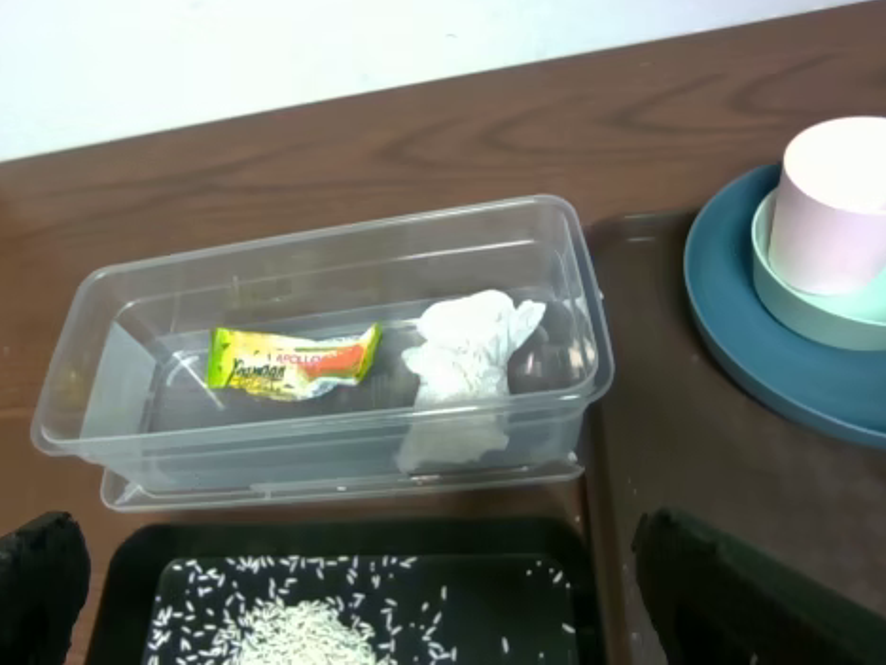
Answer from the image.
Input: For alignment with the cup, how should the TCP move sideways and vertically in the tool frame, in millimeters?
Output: Right 285 mm, up 4 mm
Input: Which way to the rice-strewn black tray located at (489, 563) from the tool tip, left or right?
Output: Right
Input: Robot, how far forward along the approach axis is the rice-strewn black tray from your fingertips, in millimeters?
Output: 180 mm
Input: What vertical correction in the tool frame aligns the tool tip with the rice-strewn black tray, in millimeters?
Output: Down 199 mm
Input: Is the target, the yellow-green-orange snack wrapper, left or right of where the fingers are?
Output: Left
